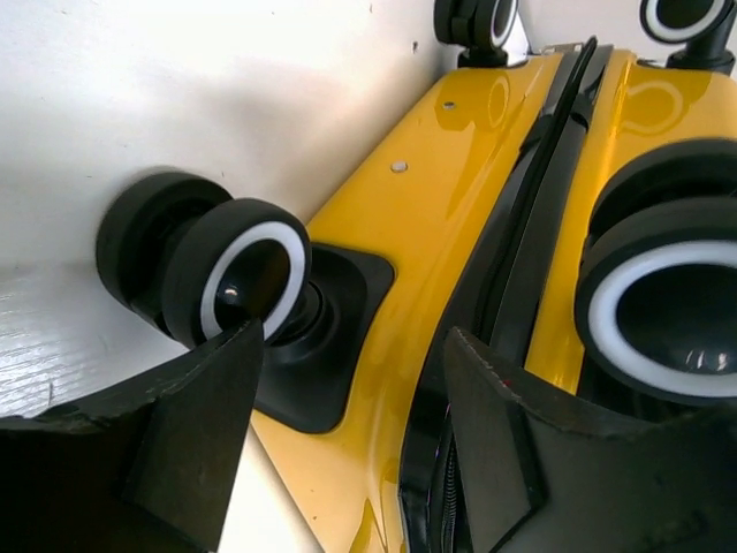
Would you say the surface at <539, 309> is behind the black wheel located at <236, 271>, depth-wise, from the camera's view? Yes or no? Yes
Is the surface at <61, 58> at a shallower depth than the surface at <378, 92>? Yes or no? Yes
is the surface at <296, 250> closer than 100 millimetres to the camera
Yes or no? No
